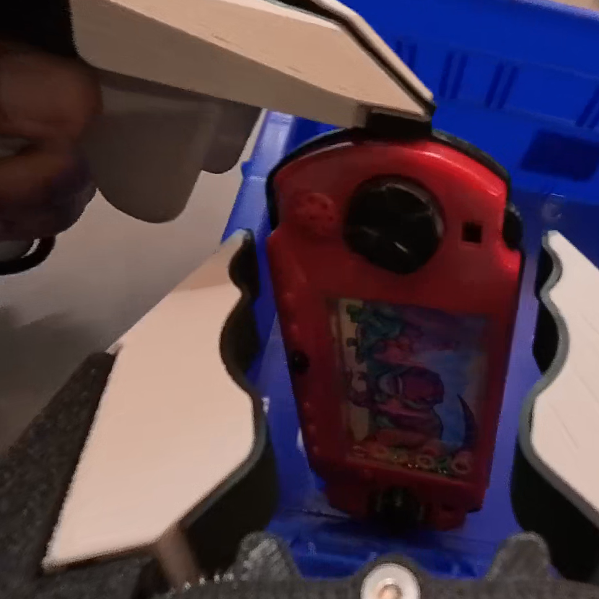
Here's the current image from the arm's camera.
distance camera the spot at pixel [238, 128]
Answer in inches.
5.5 inches
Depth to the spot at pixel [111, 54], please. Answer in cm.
9.4 centimeters
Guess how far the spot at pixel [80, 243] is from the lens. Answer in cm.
26.7 centimeters
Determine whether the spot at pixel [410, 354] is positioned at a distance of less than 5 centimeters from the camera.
no
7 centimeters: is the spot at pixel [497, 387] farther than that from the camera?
yes
